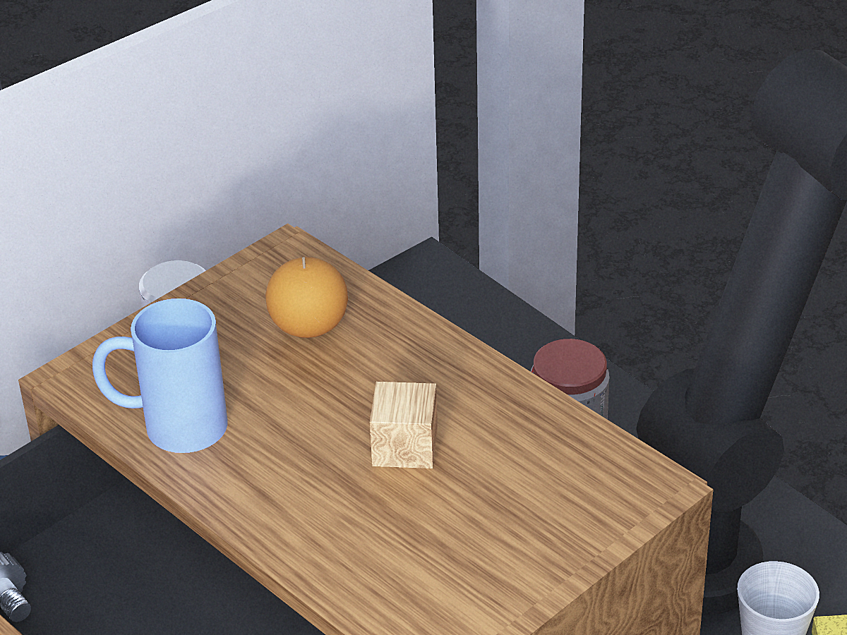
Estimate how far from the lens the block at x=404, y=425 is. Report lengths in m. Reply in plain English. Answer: The block at x=404, y=425 sits about 1.55 metres away.
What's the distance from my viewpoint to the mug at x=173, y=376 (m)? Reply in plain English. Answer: I'd say 1.54 metres.
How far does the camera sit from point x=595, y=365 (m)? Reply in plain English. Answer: Point x=595, y=365 sits about 2.11 metres away.
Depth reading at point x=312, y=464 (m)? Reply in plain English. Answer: It's about 1.58 metres away.
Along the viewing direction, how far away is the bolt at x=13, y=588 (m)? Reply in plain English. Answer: It's roughly 1.63 metres from the lens.
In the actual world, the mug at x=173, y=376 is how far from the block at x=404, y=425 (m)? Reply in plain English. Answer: Roughly 0.18 metres in a straight line.
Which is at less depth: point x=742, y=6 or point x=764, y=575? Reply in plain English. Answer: Point x=764, y=575 is closest.
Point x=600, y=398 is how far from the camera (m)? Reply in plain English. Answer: Estimated at 2.11 metres.
